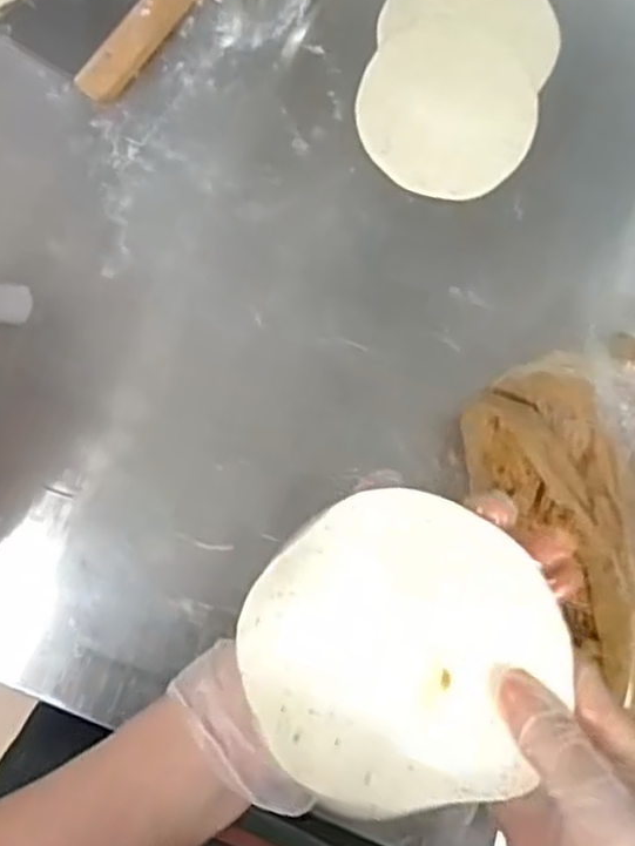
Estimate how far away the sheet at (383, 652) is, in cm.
35.1
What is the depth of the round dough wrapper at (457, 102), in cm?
63.2
